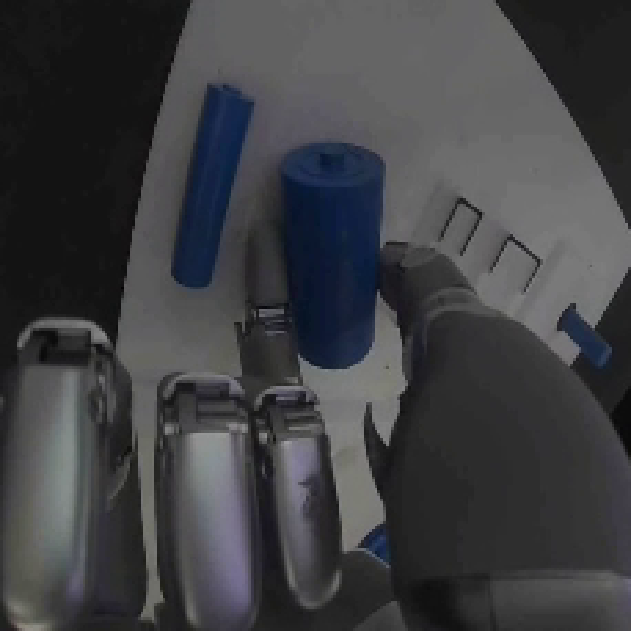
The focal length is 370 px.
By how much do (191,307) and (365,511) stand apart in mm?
198

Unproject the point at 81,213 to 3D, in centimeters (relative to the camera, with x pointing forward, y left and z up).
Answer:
(10.4, 7.5, 2.7)

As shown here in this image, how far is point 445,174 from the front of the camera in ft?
0.483

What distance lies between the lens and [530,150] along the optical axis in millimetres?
159

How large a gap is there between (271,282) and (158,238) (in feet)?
0.132

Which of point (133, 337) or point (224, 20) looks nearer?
point (224, 20)

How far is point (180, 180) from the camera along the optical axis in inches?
4.36

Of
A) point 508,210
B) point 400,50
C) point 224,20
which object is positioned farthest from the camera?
point 508,210

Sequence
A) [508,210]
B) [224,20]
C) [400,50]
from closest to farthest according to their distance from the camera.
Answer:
[224,20], [400,50], [508,210]

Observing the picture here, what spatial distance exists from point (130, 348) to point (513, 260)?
6.92 inches

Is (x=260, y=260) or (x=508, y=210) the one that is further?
(x=508, y=210)

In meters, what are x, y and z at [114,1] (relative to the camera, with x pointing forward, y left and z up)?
(0.081, 0.057, 0.070)

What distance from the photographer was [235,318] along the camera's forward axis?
142 millimetres

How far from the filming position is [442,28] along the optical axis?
11.7cm

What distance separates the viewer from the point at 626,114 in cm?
17.9

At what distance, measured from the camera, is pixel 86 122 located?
9.3 cm

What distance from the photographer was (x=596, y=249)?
9.09 inches

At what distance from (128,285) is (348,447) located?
0.137 m

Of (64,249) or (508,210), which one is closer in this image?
(64,249)

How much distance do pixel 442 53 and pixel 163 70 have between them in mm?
97

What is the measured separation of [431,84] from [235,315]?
10.3 centimetres

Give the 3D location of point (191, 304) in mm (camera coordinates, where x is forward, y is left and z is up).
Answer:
(133, 46, 4)

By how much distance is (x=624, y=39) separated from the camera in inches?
5.89
